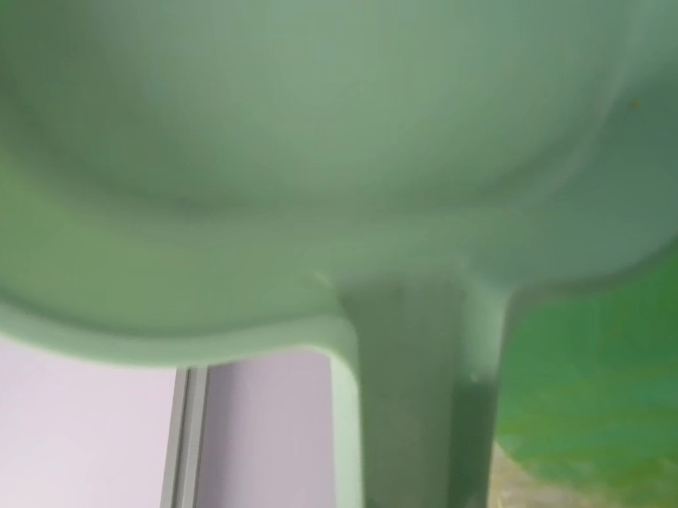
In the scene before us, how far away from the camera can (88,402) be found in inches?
17.21

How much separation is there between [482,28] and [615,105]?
1.21 inches

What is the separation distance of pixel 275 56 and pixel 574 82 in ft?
0.180

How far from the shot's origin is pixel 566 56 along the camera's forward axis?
82mm

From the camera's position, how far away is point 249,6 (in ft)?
0.211

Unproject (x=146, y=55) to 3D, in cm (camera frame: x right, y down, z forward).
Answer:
(-2.6, -2.5, 6.3)

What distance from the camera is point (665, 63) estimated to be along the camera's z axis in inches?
3.17

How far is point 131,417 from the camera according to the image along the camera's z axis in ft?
1.431

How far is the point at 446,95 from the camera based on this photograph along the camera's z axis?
0.252ft

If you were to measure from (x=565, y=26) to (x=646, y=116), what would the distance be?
21 millimetres

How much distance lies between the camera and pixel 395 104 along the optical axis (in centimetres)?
7.4

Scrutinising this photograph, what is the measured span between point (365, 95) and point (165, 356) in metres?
0.048

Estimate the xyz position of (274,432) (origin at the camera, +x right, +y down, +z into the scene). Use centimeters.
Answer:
(-6.8, 17.8, 45.1)

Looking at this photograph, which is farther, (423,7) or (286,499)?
(286,499)

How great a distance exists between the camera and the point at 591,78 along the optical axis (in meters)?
0.084

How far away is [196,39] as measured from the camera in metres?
0.064

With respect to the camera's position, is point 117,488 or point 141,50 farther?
point 117,488

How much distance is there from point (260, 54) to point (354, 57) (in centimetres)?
1.4

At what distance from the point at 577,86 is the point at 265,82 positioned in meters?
0.057

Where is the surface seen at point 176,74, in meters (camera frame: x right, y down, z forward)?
(-0.023, -0.023, 0.065)
